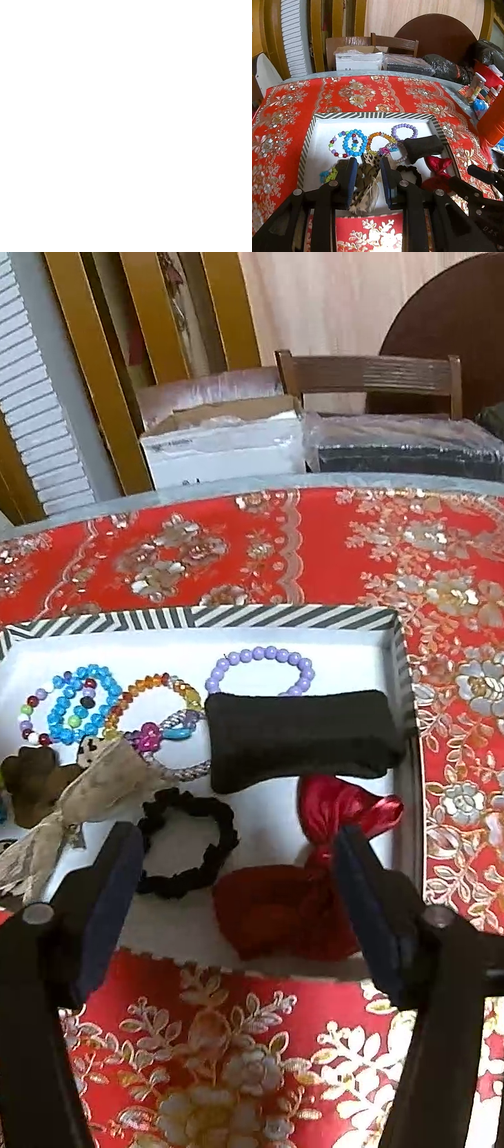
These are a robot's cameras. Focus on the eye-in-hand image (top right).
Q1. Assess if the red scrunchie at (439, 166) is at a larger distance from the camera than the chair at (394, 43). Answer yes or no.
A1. no

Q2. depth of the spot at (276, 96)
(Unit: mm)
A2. about 351 millimeters

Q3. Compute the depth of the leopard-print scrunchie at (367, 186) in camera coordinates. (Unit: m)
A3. about 0.185 meters

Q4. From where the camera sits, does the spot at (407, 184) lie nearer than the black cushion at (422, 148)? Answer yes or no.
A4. yes

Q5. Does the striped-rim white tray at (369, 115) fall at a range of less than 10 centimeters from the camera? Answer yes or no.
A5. no

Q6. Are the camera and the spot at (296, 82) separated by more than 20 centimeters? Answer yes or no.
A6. yes

